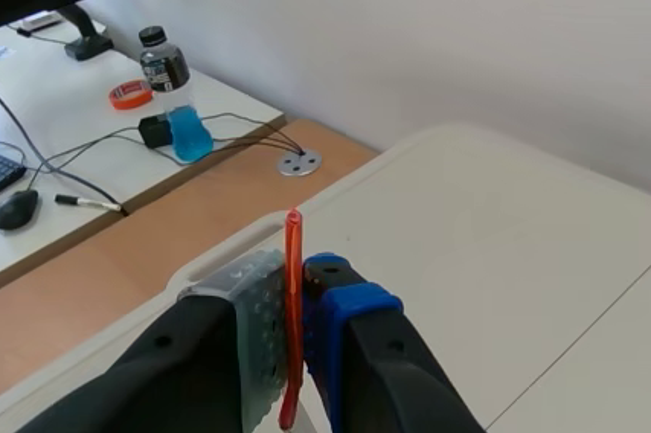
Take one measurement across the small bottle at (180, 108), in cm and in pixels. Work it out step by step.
Actual size ≈ 22.3 cm
Opposite edges: (150, 28), (200, 158)
Size in pixels = √((200 - 150)² + (158 - 28)²) = 139 px
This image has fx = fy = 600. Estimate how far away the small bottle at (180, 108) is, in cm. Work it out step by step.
Depth = focal length × actual size / size in pixels = 600 × 22.3 / 139 = 96.3 cm
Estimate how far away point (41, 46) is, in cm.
153.5
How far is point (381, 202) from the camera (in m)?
0.55
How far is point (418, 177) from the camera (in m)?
0.57
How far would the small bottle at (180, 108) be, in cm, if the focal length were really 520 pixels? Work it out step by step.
Depth = focal length × actual size / size in pixels = 520 × 22.3 / 139 = 83.4 cm
